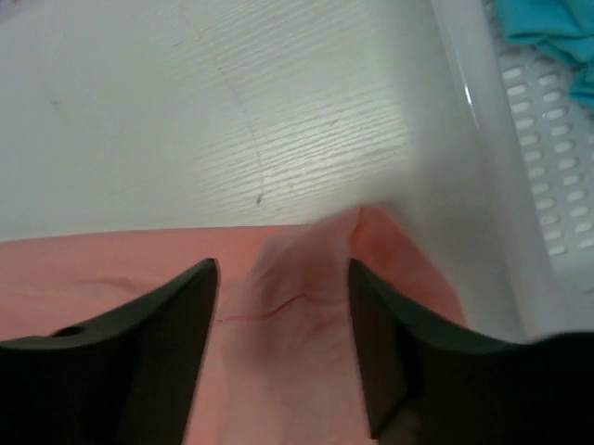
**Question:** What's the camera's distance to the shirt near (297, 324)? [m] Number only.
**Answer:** 0.236

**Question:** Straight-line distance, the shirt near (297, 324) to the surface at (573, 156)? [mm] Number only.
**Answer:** 188

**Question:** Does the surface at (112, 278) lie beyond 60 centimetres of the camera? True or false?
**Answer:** false

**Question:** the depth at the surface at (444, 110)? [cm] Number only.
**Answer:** 21.2

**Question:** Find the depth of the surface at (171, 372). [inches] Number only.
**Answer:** 3.7

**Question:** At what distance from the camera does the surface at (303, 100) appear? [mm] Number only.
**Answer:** 228

